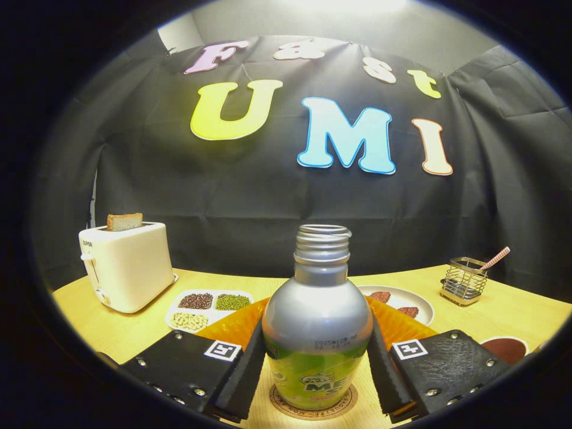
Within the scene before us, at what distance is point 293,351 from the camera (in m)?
0.078

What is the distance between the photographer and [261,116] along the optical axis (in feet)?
1.788

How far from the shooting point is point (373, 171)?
0.560 metres

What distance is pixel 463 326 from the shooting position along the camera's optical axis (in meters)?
0.175

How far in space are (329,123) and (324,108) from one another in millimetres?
70

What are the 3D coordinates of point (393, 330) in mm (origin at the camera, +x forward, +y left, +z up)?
(77, -56, -75)

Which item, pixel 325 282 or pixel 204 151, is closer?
pixel 325 282

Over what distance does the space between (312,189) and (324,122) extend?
25.6 cm

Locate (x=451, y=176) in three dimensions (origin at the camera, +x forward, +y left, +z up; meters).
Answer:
(0.569, -0.662, 0.194)

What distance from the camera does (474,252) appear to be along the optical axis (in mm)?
551

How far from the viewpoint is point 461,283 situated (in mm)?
284

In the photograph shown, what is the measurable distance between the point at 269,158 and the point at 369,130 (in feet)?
1.133

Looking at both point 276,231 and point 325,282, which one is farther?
point 276,231

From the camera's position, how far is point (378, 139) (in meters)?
0.557

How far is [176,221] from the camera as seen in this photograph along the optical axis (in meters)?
0.551

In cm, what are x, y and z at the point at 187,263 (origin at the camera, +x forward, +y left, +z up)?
(55.9, 32.4, -17.2)

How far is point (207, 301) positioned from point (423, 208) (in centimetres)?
72.3

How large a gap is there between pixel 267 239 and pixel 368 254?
1.056ft

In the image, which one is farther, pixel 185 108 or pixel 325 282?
pixel 185 108

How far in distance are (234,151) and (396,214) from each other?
0.561 meters

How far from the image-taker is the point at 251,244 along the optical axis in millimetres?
560
